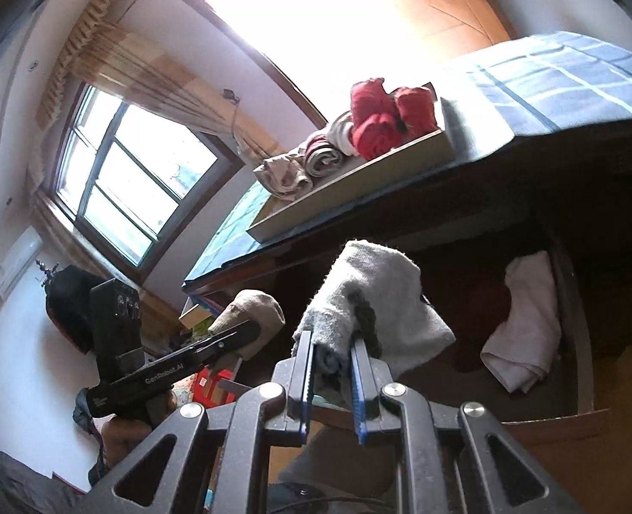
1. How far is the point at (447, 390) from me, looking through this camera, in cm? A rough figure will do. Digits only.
21
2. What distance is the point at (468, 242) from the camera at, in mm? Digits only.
302
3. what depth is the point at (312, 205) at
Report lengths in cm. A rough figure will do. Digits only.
28
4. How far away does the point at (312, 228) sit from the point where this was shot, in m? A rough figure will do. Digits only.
0.28
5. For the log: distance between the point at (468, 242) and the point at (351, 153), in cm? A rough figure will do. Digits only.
20
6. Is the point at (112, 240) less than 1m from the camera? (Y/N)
N
